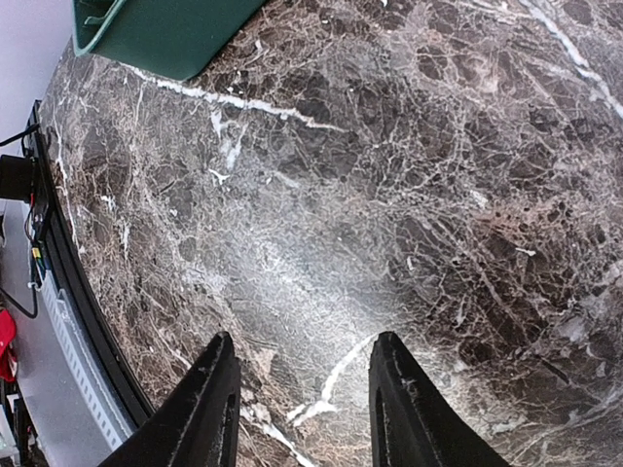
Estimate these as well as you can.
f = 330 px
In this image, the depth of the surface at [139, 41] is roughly 15.5 cm.
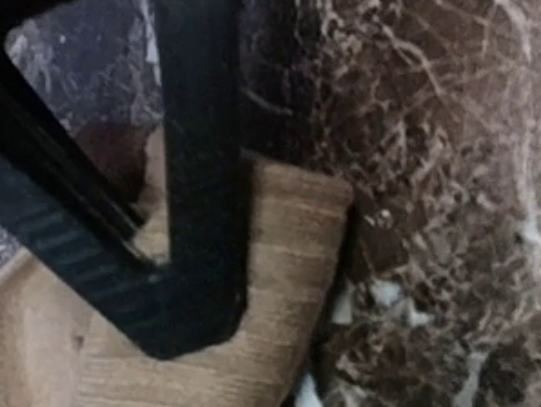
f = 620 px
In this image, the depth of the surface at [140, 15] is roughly 16.3 cm.
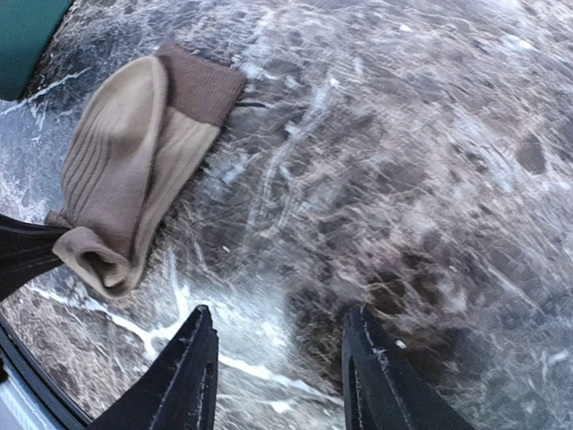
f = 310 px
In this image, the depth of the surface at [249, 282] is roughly 13.0 cm.
